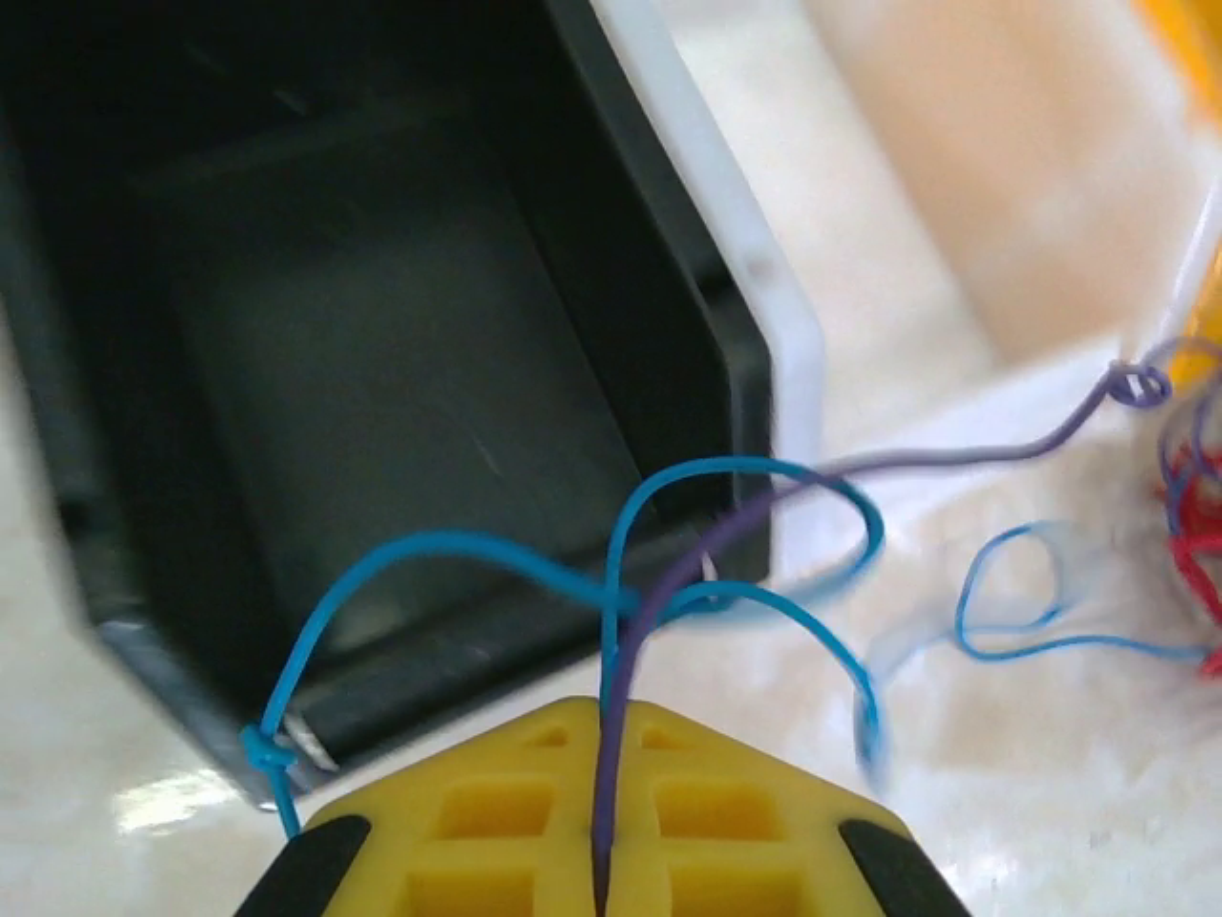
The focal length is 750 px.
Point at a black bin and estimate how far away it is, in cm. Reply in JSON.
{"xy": [382, 344], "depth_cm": 20.6}
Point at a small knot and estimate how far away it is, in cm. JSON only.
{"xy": [1137, 384], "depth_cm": 20.0}
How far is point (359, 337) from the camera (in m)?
0.205
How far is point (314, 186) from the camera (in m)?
0.214
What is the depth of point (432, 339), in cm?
20.8
